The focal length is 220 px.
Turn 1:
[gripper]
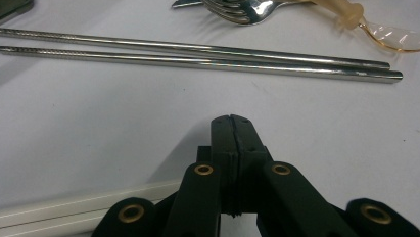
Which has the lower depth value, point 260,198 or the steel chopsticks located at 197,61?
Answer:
point 260,198
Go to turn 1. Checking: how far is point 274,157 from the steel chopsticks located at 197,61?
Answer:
2.7 inches
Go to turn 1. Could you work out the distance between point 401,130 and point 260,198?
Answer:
4.9 inches
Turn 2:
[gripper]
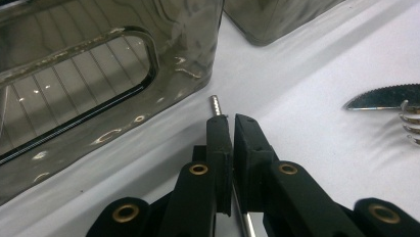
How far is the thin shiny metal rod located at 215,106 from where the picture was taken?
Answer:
4.8 inches
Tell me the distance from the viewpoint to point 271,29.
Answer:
4.9 inches
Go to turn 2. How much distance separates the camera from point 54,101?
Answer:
4.5 inches
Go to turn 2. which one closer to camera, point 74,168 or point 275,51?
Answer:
point 74,168
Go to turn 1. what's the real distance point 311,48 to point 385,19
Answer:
3.5 inches
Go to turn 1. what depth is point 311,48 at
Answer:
6.1 inches
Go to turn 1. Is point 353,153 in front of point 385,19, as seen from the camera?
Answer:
yes
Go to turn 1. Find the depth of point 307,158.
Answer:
4.7 inches
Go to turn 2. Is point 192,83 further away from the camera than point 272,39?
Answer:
no
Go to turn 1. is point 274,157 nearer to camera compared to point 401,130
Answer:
yes
